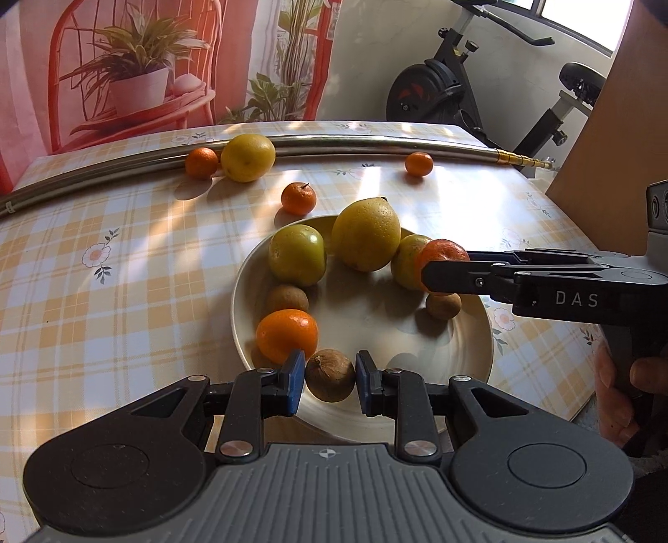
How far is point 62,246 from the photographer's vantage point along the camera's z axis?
0.744 feet

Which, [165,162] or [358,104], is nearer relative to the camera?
[165,162]

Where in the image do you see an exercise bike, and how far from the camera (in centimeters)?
(459, 84), 97.8 centimeters

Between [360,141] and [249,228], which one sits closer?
[249,228]

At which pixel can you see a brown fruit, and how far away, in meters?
(331, 375), 0.134 meters

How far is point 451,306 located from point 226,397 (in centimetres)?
19.6

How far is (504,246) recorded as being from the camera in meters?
0.345

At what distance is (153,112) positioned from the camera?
519 mm

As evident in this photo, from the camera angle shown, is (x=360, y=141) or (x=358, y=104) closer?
(x=360, y=141)

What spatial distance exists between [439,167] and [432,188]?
3.13 inches

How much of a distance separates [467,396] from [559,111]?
104.5 cm

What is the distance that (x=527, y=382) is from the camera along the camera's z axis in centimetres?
22.5

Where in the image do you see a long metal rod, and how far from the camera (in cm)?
[376,144], 40.9 cm

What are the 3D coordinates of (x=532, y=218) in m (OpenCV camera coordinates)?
(0.327, -0.104, 0.414)

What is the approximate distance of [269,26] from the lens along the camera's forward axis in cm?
60.9

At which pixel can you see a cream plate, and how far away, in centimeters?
(472, 347), 22.5 centimeters

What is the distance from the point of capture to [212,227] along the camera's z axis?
277 millimetres

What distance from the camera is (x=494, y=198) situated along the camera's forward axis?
0.421 meters

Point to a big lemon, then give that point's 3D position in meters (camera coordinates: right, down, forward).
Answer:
(366, 235), at (0.029, -0.036, 0.235)

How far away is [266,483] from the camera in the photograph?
5.0 centimetres

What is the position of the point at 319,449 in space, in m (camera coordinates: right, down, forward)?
(-0.002, 0.036, 0.061)

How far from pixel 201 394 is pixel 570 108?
1087 millimetres

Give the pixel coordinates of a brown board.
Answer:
(618,146)
